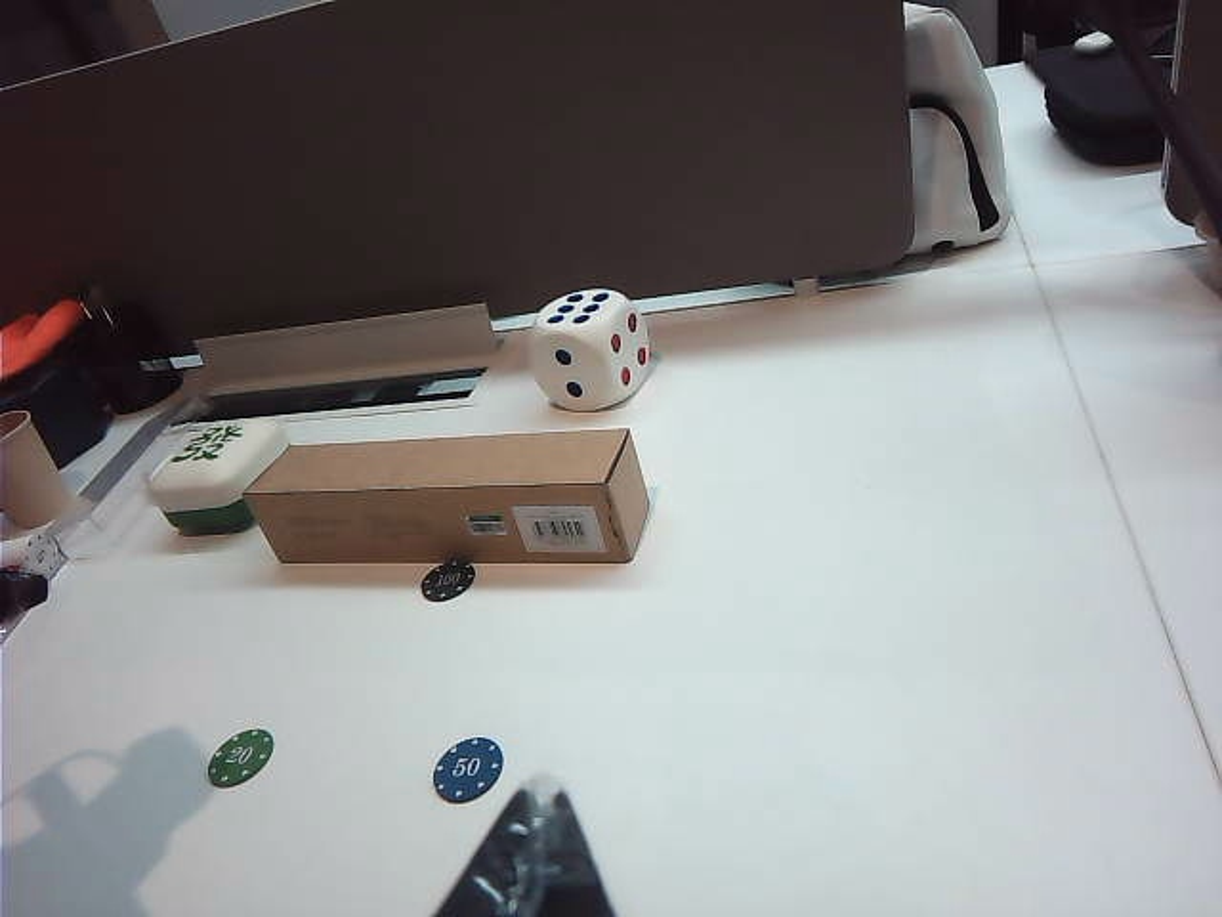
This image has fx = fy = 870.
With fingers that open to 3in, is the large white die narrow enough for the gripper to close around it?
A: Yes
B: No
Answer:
B
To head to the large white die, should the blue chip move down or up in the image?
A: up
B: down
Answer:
A
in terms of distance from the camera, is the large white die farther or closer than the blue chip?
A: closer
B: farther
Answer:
B
